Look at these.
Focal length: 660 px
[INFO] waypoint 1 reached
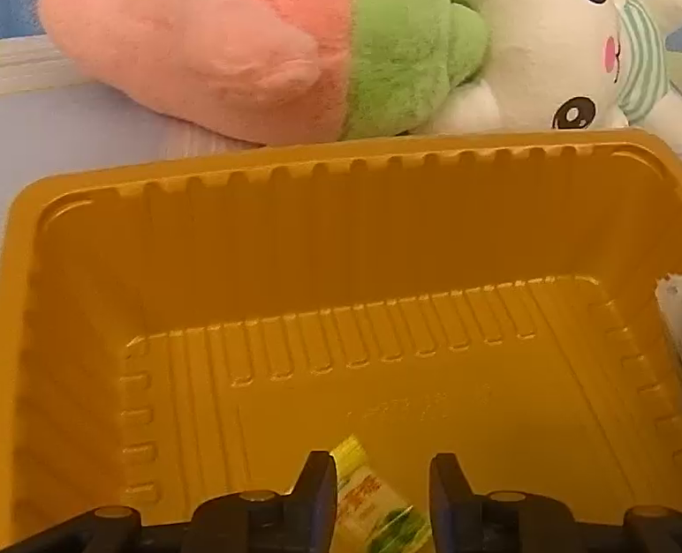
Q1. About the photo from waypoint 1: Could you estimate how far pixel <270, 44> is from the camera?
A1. I'd say 23.5 centimetres.

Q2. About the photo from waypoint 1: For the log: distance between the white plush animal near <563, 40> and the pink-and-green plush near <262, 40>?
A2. Roughly 15.6 centimetres in a straight line.

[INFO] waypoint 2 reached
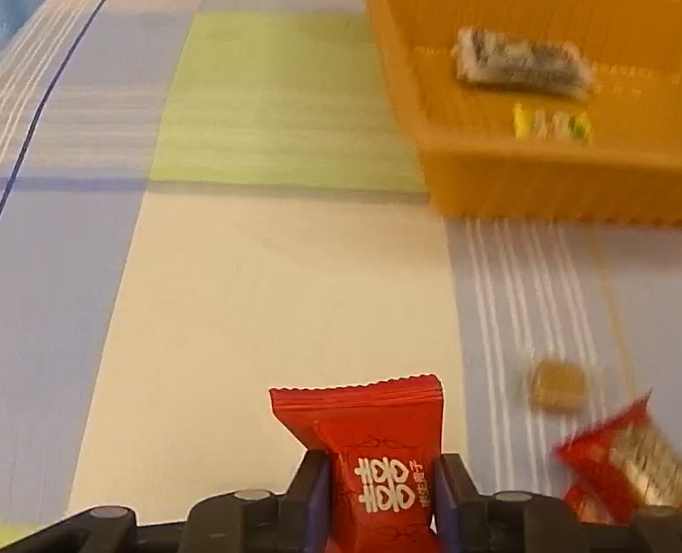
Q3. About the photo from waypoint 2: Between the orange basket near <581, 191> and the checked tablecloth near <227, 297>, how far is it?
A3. 16.7 centimetres

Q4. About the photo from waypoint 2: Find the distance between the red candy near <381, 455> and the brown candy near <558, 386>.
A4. 13.5 centimetres or so.

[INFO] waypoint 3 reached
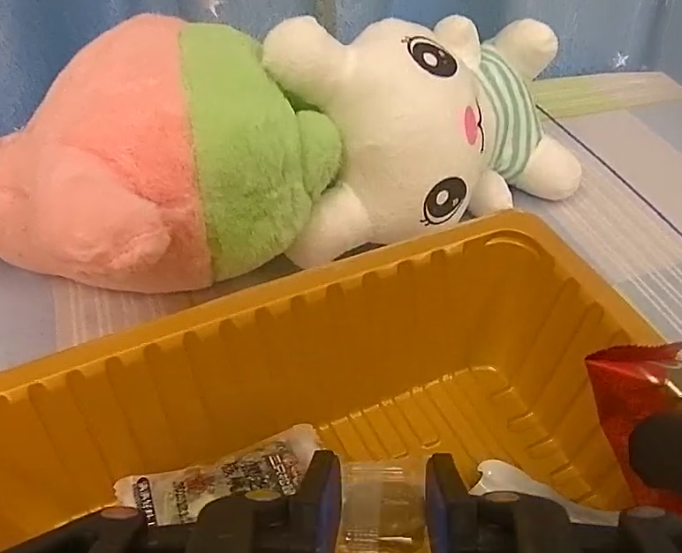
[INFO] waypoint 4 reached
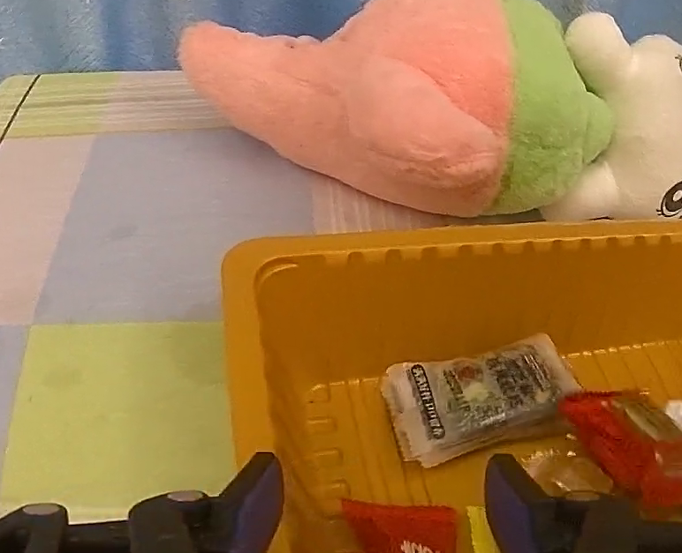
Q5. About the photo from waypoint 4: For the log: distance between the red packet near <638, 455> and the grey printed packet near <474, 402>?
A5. Straight line: 7.2 centimetres.

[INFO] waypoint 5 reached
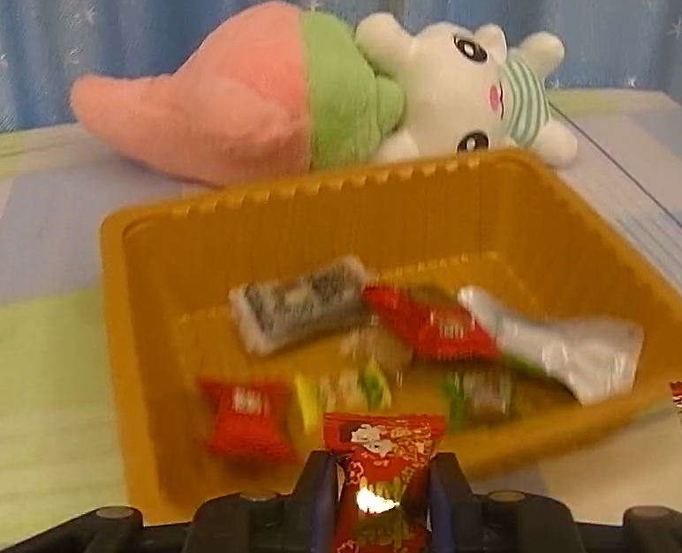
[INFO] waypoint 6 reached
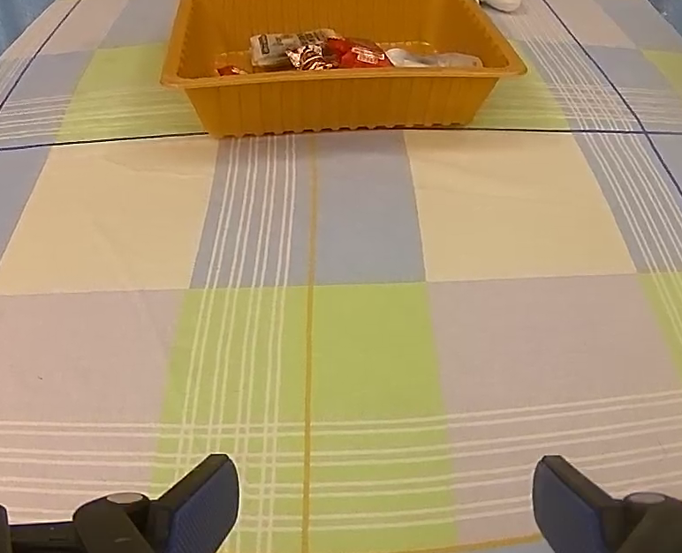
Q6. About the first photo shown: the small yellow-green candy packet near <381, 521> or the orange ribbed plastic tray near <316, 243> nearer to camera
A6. The small yellow-green candy packet is in front.

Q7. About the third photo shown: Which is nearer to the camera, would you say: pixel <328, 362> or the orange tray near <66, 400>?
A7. The orange tray near <66, 400> is nearer the lens.

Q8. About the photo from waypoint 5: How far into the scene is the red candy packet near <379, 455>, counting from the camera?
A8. The red candy packet near <379, 455> sits about 15.1 centimetres away.

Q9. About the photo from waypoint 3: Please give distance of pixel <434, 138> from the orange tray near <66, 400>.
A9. Estimated: 20.8 centimetres.

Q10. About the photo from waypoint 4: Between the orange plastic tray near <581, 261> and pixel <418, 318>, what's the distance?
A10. Estimated: 8.0 centimetres.

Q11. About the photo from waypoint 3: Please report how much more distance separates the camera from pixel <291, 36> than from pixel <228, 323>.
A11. 5.7 centimetres farther.

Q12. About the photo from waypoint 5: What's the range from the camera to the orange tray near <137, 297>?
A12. The orange tray near <137, 297> sits about 32.1 centimetres away.

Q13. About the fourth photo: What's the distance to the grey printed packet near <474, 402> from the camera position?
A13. The depth is 26.6 centimetres.

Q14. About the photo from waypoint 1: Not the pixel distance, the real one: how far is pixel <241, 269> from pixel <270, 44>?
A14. Straight line: 8.7 centimetres.

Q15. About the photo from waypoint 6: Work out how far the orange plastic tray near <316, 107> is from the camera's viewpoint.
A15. Approximately 49.6 centimetres.

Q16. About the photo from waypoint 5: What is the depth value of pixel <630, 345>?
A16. About 30.8 centimetres from the camera.

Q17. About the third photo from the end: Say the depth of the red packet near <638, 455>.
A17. About 23.5 centimetres from the camera.

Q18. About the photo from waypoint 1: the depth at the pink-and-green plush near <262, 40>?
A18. It's about 23.6 centimetres away.

